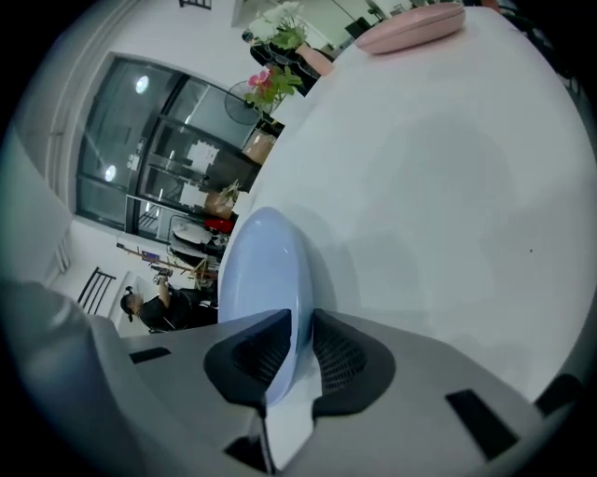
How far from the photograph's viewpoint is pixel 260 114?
2.269 m

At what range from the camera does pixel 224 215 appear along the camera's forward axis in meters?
3.292

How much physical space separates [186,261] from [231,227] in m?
1.434

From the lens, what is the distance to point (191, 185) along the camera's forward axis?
2.542 m

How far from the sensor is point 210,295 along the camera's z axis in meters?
2.062

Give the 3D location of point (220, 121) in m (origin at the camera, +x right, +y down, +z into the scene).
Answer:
(-1.687, -2.481, 2.132)

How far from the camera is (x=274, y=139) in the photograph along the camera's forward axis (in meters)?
2.038

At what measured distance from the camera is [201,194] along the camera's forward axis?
107.82 inches

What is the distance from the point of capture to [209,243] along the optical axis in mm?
3105

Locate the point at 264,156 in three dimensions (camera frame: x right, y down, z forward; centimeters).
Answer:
(-65.4, -147.3, 215.5)

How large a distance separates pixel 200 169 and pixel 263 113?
5.863 feet

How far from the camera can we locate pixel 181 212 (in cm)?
266.5

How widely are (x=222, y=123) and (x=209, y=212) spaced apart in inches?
80.89

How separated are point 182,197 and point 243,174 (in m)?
1.538
